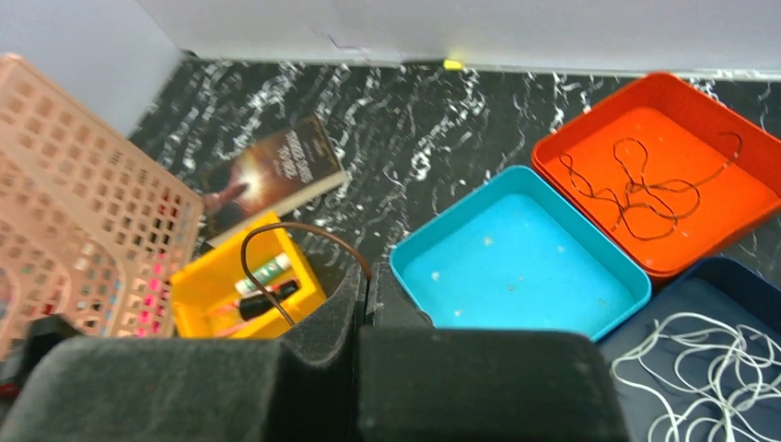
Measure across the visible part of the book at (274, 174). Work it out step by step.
Actual size ≈ 20.6 cm
Edge pixels: (204, 211), (331, 146)
Size in the image = sqrt((331 - 204)^2 + (211 - 146)^2) = 143 px
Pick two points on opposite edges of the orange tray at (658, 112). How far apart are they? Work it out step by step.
Actual size ≈ 19.0 cm
Edge pixels: (600, 102), (742, 234)
Size in the image = sqrt((742 - 600)^2 + (234 - 102)^2) = 194 px
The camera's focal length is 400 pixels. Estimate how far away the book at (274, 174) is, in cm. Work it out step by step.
Depth = focal length * actual size / size in the image = 400 * 20.6 / 143 = 57.6 cm
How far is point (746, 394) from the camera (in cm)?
33.3
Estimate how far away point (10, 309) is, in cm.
48.0
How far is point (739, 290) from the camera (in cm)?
35.3
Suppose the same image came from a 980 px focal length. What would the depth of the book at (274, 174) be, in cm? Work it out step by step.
Depth = focal length * actual size / size in the image = 980 * 20.6 / 143 = 141.2 cm
